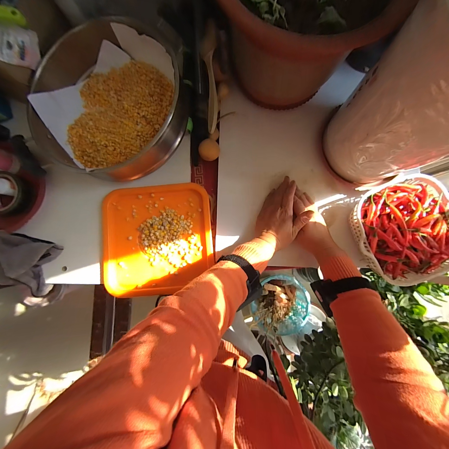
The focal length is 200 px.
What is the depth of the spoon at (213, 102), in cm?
44.2
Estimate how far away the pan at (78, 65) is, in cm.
42.1
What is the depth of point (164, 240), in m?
0.443
